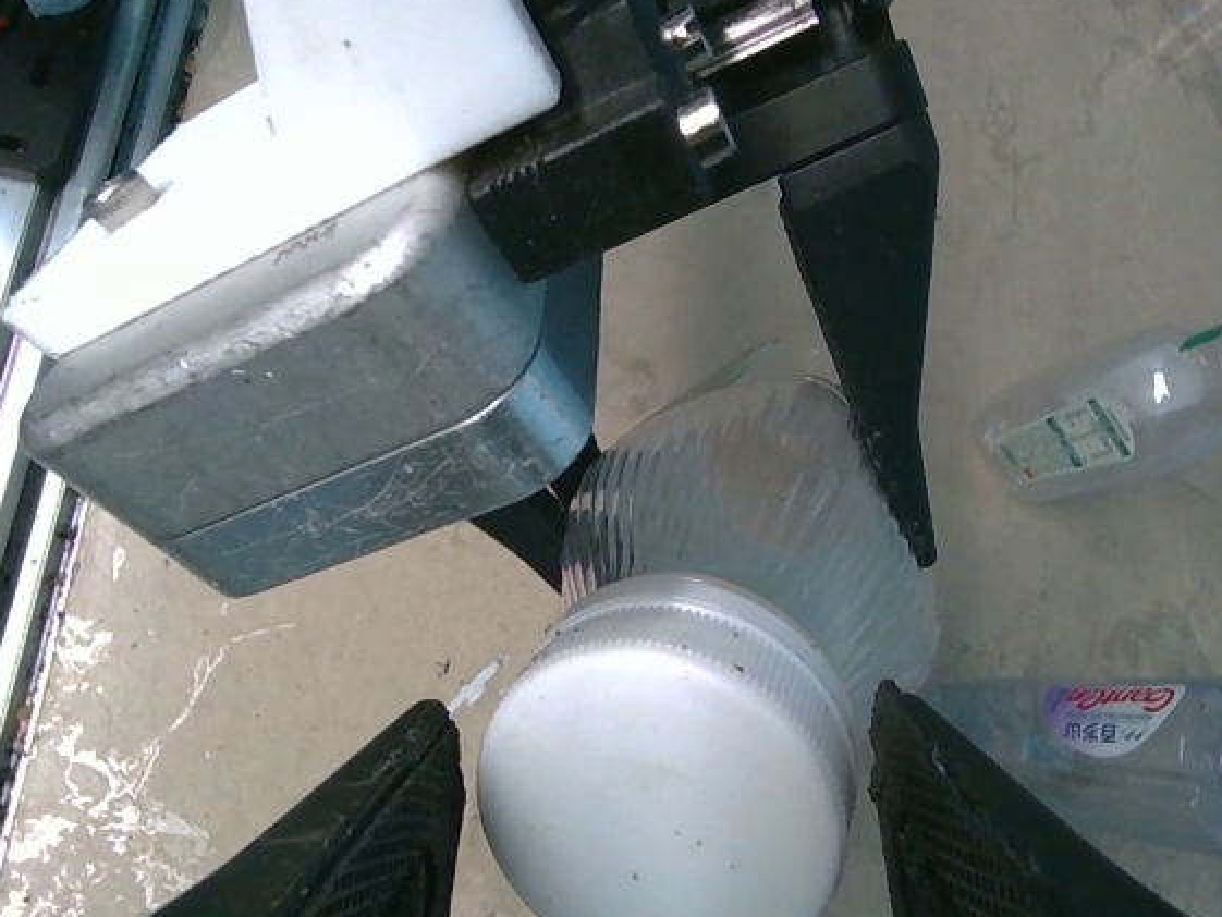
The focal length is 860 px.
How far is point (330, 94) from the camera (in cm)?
5.7
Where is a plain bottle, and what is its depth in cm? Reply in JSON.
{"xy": [1135, 410], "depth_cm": 35.7}
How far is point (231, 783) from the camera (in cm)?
31.3
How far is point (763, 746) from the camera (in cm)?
8.2
